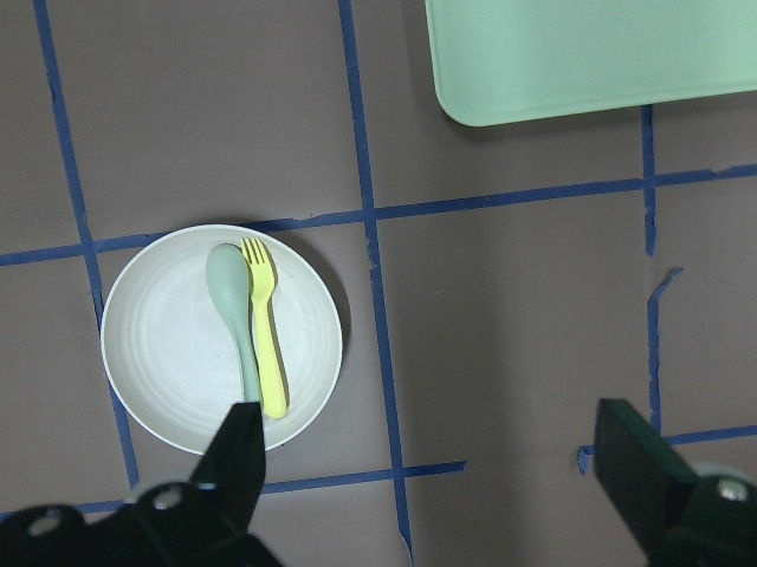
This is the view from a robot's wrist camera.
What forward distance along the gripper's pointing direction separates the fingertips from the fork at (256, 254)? 298mm
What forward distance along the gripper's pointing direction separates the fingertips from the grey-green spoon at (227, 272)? 293mm
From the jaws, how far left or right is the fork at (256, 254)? 126mm left
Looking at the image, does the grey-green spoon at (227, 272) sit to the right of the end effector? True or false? false
